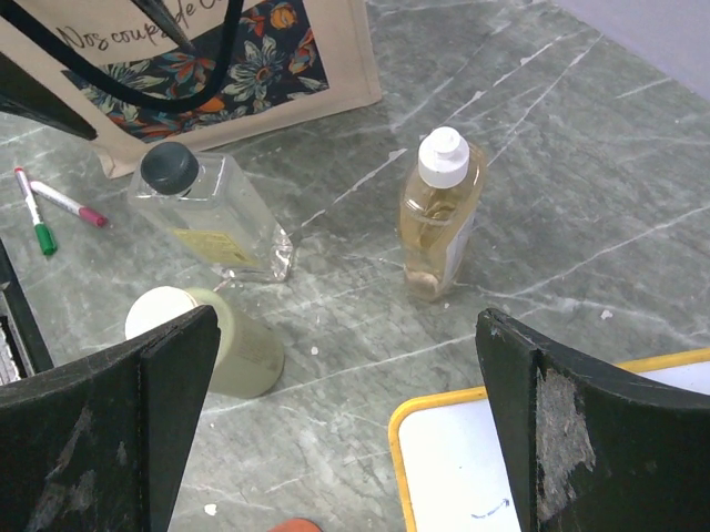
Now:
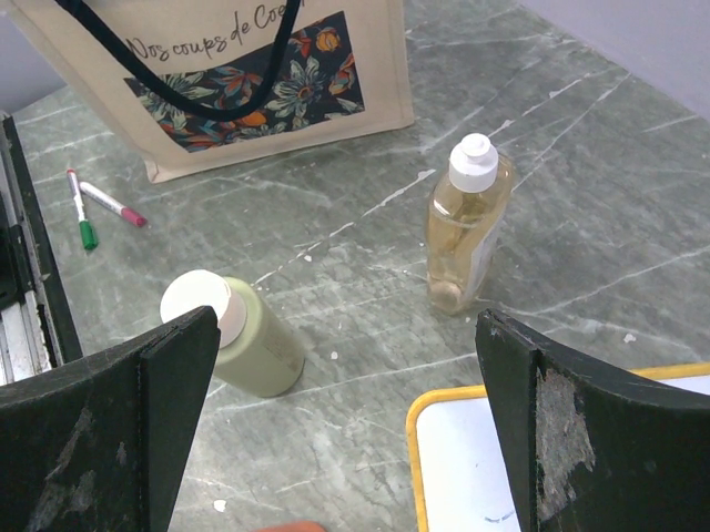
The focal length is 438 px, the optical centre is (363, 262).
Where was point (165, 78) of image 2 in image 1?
[108, 68]
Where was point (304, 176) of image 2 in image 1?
[270, 163]
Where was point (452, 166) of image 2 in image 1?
[421, 163]
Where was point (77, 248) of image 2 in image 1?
[35, 254]
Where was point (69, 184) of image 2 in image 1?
[18, 184]
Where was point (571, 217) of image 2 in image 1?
[546, 193]
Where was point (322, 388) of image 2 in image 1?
[304, 385]
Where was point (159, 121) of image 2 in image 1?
[107, 113]
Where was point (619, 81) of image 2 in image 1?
[591, 44]
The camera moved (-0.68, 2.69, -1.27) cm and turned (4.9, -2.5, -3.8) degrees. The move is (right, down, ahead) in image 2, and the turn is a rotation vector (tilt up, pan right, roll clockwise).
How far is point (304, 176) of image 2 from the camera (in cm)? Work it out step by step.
Same point in image 1: (270, 163)
Lens distortion: small
Without the rotation = (270, 163) rotated by (-4.9, 2.5, 3.8) degrees = (296, 197)
Shift in y = 197 - 176 = 21 px
Pixels from centre = 197 - 262 = -65 px
Depth = (focal length · move down - pixels from centre · move ahead) / shift = (438 · 2.69 - (-65) · (-1.27)) / 21 = (1178.22 - 82.55) / 21 = 1095.67 / 21 = 52.2 cm
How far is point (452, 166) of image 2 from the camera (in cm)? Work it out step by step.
Same point in image 1: (421, 163)
Lens distortion: small
Without the rotation = (421, 163) rotated by (-4.9, 2.5, 3.8) degrees = (445, 206)
Shift in y = 206 - 166 = 40 px
Pixels from centre = 206 - 262 = -56 px
Depth = (focal length · move down - pixels from centre · move ahead) / shift = (438 · 2.69 - (-56) · (-1.27)) / 40 = (1178.22 - 71.12) / 40 = 1107.1 / 40 = 27.7 cm
